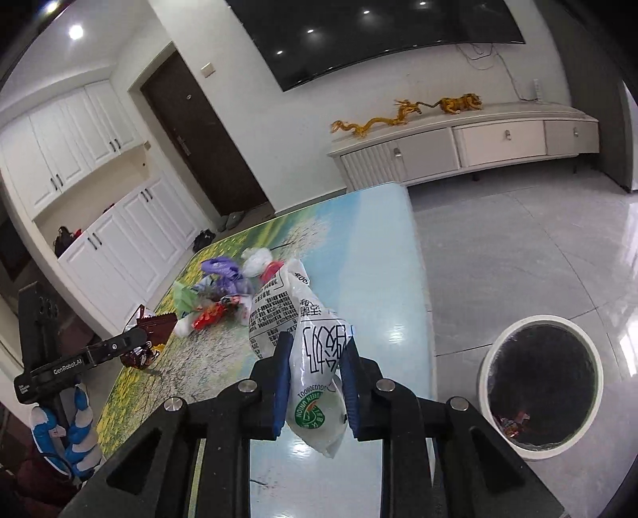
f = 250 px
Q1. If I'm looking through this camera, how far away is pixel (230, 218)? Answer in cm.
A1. Roughly 227.6 cm

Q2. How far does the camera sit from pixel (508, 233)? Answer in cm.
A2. Roughly 76.1 cm

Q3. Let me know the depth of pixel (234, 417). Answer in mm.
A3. Roughly 62 mm

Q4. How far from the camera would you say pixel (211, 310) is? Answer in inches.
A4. Roughly 13.1 in

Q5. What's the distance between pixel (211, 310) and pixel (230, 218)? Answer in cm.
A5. Roughly 215.6 cm

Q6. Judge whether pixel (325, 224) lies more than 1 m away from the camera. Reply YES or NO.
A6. NO

